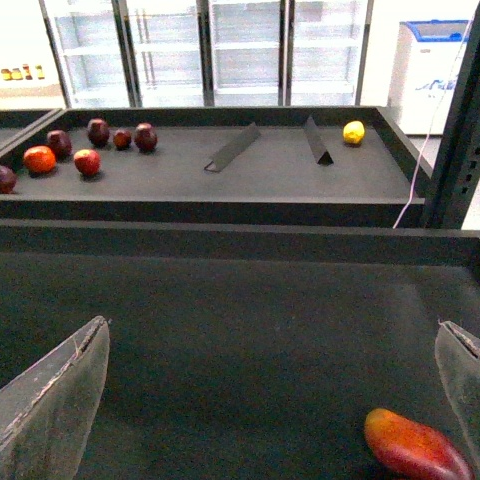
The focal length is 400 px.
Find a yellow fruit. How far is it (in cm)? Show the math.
Location: (353, 133)
Endpoints: (354, 121), (354, 146)
Apparent span = 146 − 121 = 25 px
Real span ≈ 8.2 cm
Distance from the camera = focal length × real span ÷ apparent span = 400 × 8.2 ÷ 25 = 131.2 cm
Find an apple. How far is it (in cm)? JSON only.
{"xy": [410, 444], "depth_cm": 44.1}
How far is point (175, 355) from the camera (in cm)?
61.0
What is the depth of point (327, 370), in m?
0.579
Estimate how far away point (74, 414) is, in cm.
8.2
